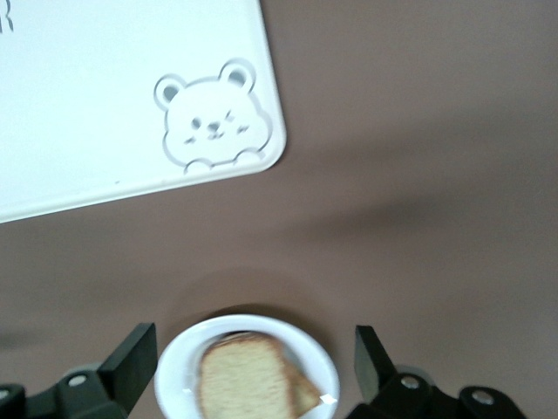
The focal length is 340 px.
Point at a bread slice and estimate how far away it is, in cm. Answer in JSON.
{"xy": [245, 373], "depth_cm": 38.7}
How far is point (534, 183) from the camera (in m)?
0.364
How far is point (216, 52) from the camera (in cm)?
33.3
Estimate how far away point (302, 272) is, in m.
0.404
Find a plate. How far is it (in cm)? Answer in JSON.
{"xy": [177, 370], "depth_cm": 41.3}
